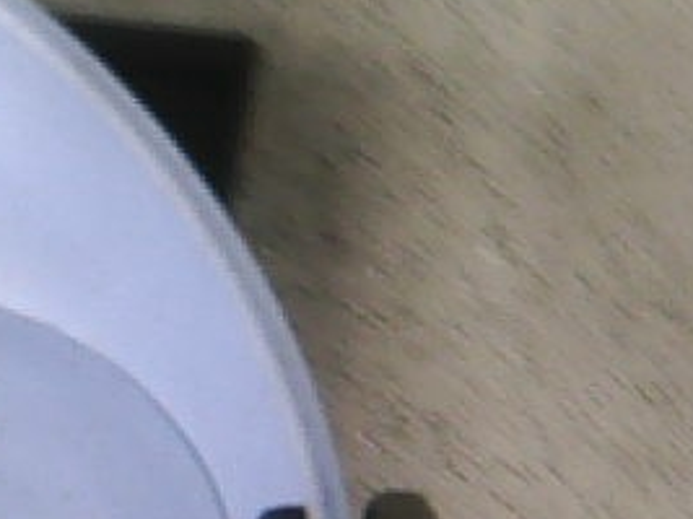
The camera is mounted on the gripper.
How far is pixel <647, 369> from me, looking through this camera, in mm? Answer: 320mm from the camera.
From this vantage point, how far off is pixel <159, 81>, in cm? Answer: 36.1cm.
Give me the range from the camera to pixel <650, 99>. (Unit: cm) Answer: 34.2cm from the camera.
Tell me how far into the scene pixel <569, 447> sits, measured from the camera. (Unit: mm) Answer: Looks like 316mm.
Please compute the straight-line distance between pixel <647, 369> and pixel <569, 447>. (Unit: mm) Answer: Straight line: 28mm.
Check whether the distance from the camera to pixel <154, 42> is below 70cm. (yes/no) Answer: Yes.
